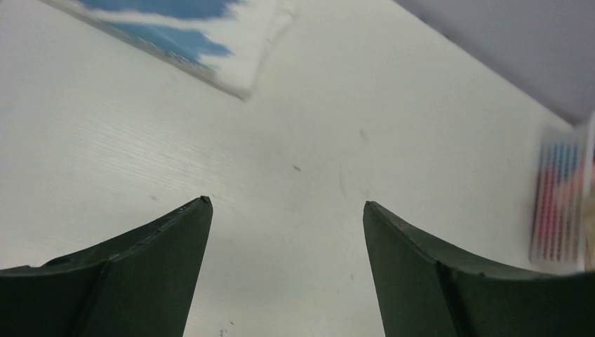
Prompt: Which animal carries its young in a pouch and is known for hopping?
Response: A kangaroo carries its young in a pouch and hops to get around.

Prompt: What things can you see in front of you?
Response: A pale surface, a blue and white item, a clear container with striped contents, and two dark gripper fingers.

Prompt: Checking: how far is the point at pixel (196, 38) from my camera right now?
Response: approximately 391 mm

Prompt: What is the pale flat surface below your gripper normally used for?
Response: It looks like a tabletop, which is normally used for putting things on.

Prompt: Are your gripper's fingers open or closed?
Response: Open.

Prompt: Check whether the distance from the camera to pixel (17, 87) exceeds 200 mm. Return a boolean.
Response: true

